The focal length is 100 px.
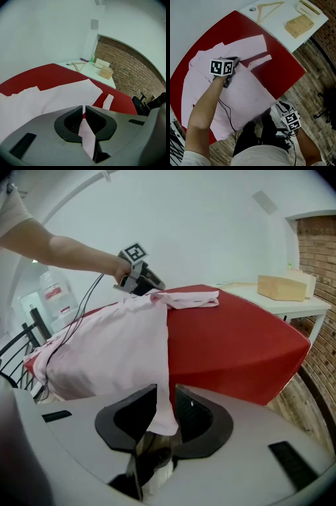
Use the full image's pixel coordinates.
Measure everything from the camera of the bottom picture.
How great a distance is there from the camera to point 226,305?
0.928 feet

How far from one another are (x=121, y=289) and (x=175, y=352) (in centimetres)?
27.4

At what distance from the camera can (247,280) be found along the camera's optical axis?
0.675 metres

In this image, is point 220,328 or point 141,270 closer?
point 220,328

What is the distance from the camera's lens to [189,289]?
24.70 inches

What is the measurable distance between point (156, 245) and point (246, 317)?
0.806 meters

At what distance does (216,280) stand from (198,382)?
0.873 m

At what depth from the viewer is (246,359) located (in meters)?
0.120

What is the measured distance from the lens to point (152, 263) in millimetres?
664

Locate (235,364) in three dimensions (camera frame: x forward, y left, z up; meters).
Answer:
(0.121, -0.094, -0.036)

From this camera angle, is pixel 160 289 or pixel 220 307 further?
pixel 160 289

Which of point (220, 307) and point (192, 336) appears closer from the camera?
point (192, 336)

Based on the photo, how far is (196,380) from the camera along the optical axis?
129 millimetres

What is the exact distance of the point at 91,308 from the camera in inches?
33.67

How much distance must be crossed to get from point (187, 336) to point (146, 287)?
26.0cm

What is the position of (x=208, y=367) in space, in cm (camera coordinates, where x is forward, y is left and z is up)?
(12.8, -5.6, -4.0)

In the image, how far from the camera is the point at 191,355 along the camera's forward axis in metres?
0.150
